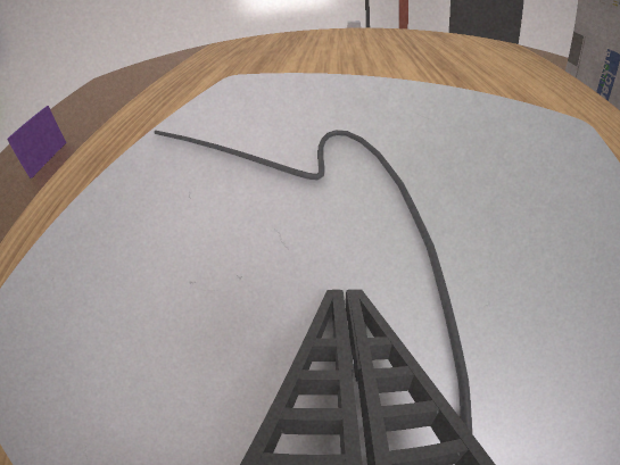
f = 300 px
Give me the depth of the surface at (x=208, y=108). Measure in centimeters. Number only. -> 21.3
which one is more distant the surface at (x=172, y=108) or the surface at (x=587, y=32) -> surface at (x=587, y=32)
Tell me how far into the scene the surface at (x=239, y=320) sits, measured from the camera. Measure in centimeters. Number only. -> 9.1
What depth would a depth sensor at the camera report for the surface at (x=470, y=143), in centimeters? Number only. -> 14.9
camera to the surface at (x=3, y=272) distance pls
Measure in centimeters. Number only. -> 11.2
